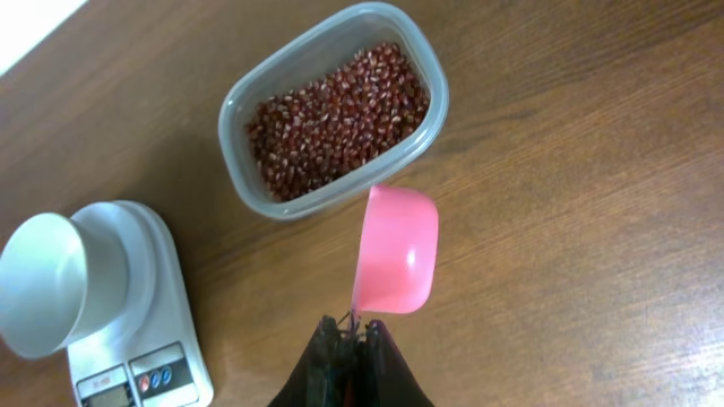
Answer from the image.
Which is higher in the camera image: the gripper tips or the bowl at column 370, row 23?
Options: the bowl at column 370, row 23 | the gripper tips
the bowl at column 370, row 23
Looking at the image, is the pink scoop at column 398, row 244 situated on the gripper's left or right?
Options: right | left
right
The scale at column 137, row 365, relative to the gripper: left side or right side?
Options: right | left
left
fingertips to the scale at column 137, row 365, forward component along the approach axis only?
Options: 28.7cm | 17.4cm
17.4cm
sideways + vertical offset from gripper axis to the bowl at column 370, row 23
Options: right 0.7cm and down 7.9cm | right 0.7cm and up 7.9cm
right 0.7cm and up 7.9cm
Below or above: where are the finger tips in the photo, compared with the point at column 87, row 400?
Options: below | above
above
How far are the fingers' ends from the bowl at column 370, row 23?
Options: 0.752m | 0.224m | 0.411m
0.224m
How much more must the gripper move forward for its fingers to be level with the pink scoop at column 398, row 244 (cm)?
1.7cm
